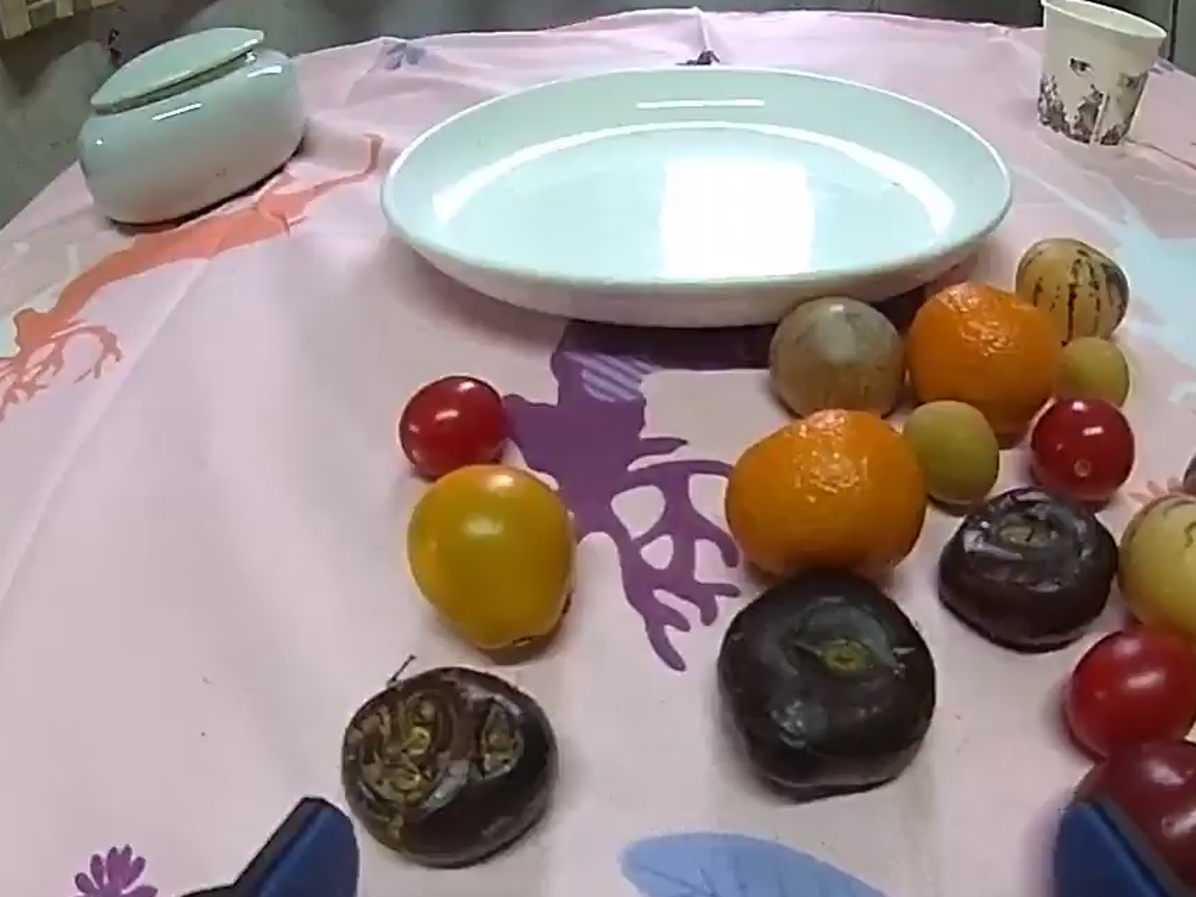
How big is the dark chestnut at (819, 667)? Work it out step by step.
Physical span: about 4.6 cm
Edges: (778, 584), (878, 784)
Span in the image = sqrt((878 - 778)^2 + (784 - 584)^2) = 224 px
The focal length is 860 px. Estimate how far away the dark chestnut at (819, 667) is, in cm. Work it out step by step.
Depth = focal length * physical span / span in the image = 860 * 4.6 / 224 = 17.7 cm
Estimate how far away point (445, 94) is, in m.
0.451
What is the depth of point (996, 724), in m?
0.179
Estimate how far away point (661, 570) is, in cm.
21.0
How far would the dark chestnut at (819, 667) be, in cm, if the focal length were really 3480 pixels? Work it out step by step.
Depth = focal length * physical span / span in the image = 3480 * 4.6 / 224 = 71.5 cm
